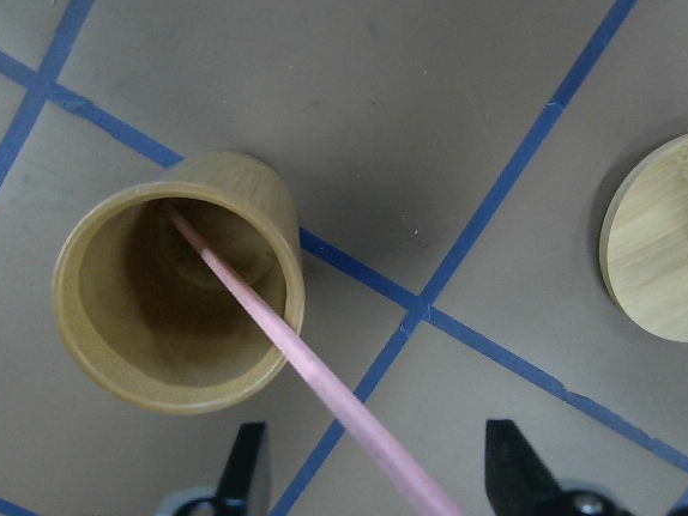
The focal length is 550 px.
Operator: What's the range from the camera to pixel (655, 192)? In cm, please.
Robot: 31.4 centimetres.
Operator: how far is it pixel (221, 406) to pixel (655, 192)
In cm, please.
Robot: 26.5 centimetres.
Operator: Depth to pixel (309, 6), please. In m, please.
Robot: 0.282 metres.
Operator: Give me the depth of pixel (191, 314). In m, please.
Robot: 0.266 metres.
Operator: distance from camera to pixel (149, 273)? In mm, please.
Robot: 264 millimetres.
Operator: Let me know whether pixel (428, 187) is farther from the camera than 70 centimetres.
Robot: No.
